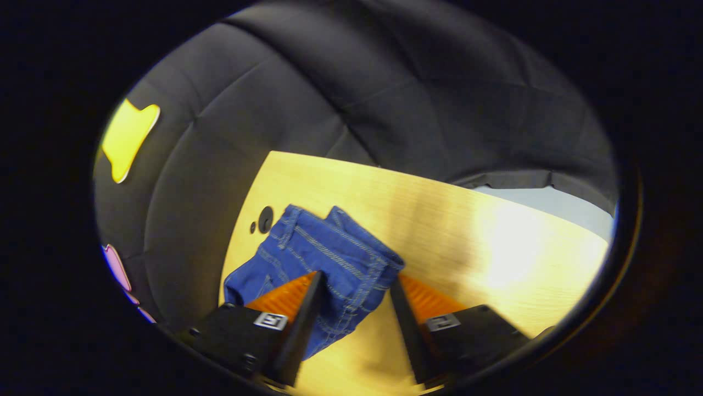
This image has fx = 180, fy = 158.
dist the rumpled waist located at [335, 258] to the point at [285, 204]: 13.8cm
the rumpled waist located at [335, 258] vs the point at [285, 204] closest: the rumpled waist located at [335, 258]
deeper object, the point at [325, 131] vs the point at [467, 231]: the point at [325, 131]
